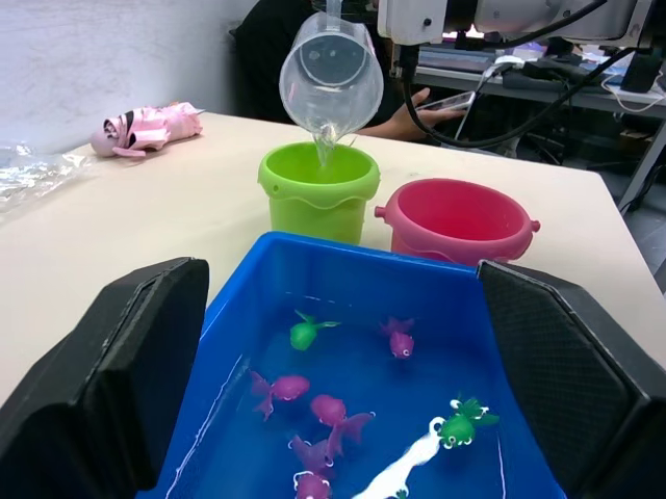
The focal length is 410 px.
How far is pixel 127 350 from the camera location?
0.059 meters

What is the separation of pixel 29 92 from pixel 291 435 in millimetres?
601

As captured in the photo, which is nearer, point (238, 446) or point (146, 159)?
point (238, 446)

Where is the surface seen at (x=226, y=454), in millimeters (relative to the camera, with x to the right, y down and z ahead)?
(-55, 109, 213)

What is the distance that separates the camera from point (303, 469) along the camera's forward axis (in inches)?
8.22

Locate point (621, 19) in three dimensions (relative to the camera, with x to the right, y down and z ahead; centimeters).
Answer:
(18.0, -14.2, 24.8)

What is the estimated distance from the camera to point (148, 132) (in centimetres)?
59.7

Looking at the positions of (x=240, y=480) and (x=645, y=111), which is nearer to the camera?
(x=240, y=480)

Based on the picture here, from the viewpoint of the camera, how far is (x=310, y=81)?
0.366 meters

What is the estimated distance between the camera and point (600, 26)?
253 mm

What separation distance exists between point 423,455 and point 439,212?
21.2 centimetres

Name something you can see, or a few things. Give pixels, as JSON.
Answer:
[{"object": "clear cup", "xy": [330, 75]}]

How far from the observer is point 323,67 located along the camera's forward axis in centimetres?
35.6

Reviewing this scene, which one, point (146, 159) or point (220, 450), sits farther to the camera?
point (146, 159)

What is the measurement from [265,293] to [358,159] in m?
0.163

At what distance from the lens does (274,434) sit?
225 mm

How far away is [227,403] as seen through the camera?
0.778 ft

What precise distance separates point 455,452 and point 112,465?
206mm
